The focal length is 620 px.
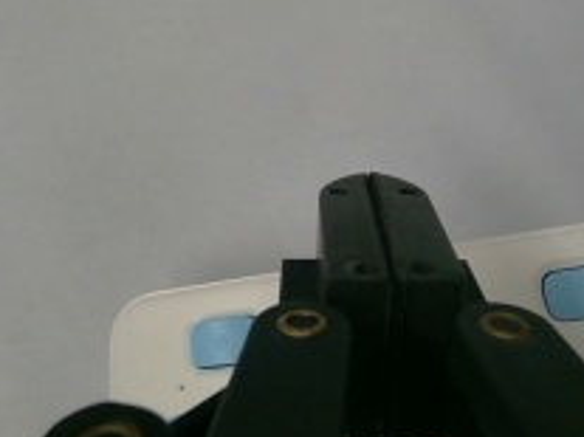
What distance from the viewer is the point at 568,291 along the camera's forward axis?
13.5cm

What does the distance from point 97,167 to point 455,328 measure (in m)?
0.17

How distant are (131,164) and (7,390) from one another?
0.267ft

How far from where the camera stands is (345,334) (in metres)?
0.07

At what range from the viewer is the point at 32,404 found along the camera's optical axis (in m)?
0.20

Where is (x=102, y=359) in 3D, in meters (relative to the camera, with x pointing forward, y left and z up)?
(0.193, 0.058, -0.043)

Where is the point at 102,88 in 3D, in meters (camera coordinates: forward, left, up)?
(0.221, 0.069, 0.047)

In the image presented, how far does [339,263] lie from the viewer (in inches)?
3.01

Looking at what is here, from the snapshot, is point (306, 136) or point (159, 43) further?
point (159, 43)

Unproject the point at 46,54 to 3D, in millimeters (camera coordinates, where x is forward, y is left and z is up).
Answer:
(233, 94, 63)

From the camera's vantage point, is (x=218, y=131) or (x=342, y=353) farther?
(x=218, y=131)

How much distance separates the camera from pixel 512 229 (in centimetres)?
16.9

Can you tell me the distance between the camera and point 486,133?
17.8cm

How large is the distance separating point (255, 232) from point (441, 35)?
86 millimetres

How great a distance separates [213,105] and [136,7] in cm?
5.6

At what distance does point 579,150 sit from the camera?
170 millimetres

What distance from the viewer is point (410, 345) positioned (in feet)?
0.24

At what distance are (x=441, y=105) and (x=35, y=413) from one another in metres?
0.16

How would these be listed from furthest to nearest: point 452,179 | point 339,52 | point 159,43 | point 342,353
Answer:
point 159,43
point 339,52
point 452,179
point 342,353

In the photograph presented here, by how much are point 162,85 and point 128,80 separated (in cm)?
1.4

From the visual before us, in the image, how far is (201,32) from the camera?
8.50 inches

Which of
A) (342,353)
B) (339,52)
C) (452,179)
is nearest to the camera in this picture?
(342,353)

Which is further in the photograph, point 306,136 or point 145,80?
point 145,80
